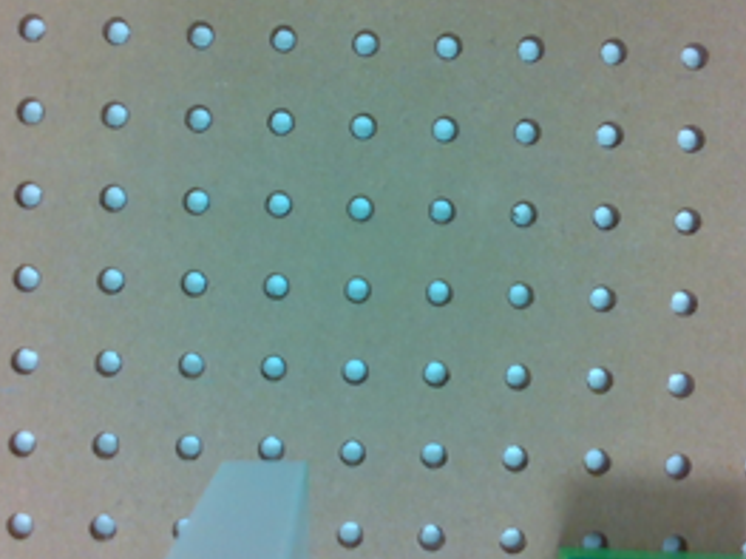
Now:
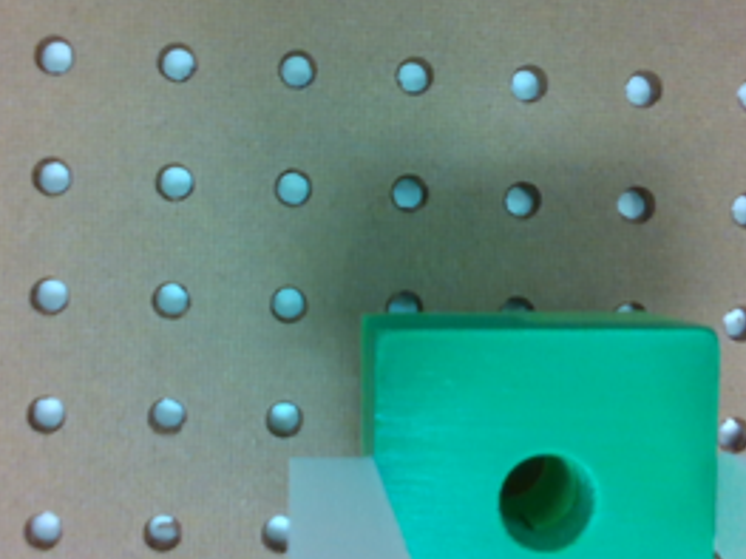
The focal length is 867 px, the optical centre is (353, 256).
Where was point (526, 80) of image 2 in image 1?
[678, 380]
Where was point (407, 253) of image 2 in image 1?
[595, 504]
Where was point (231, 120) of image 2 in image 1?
[472, 413]
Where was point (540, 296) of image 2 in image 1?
[691, 534]
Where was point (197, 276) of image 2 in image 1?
[449, 521]
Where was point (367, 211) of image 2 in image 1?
[567, 475]
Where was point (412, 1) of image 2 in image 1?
[598, 330]
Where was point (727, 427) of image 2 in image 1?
out of view
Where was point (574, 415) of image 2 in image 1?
out of view
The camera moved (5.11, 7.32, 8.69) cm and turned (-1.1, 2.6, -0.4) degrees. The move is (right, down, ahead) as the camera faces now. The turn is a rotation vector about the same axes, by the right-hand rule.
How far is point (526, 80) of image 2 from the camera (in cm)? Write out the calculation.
Match in image 1: (678, 380)
Lens distortion: small
Without the rotation = (678, 380) rotated by (1.1, -2.6, 0.4) degrees = (632, 363)
Disparity in y = 363 - 80 = 283 px
Pixels from centre = 363 - 256 = 107 px
Depth = (focal length · move down - pixels from centre · move ahead) / disparity = (867 · 7.32 - 107 · 8.69) / 283 = (6346.44 - 929.83) / 283 = 5416.61 / 283 = 19.1 cm
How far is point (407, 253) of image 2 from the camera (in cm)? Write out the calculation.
Match in image 1: (595, 504)
Lens distortion: small
Without the rotation = (595, 504) rotated by (1.1, -2.6, 0.4) degrees = (550, 485)
Disparity in y = 485 - 253 = 232 px
Pixels from centre = 485 - 256 = 229 px
Depth = (focal length · move down - pixels from centre · move ahead) / disparity = (867 · 7.32 - 229 · 8.69) / 232 = (6346.44 - 1990.01) / 232 = 4356.43 / 232 = 18.8 cm
